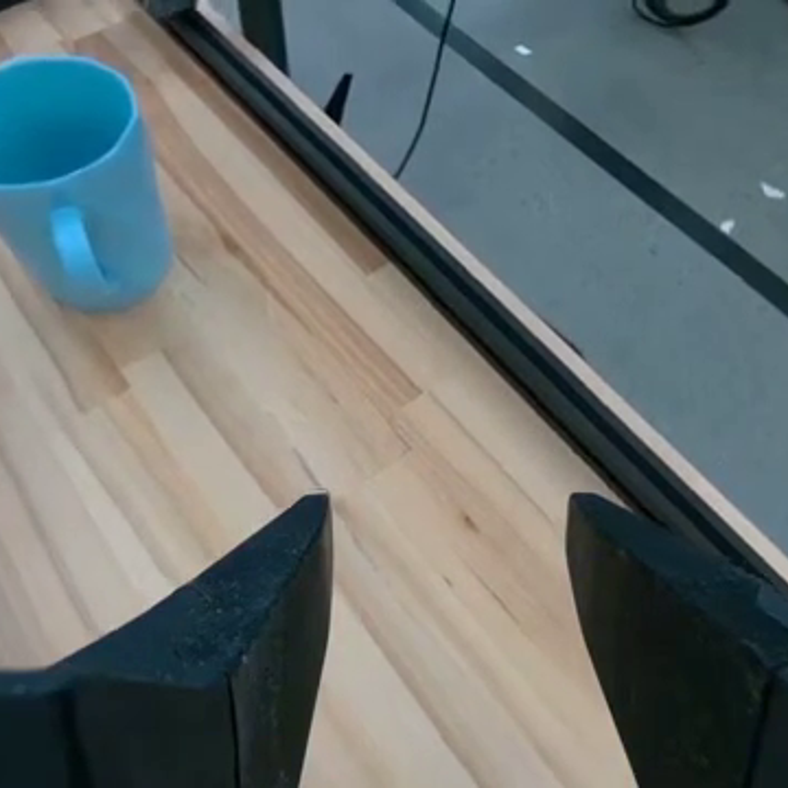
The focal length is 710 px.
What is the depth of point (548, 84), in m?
1.854
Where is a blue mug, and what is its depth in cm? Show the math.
Position in the image: (38, 130)
Endpoints: (3, 236), (141, 118)
Size in pixels = sqrt((141 - 3)^2 + (236 - 118)^2) = 182 px
True size ≈ 8.4 cm
Depth = focal length * true size / size in pixels = 710 * 8.4 / 182 = 32.8 cm
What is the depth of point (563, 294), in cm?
150.4
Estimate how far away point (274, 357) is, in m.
0.372
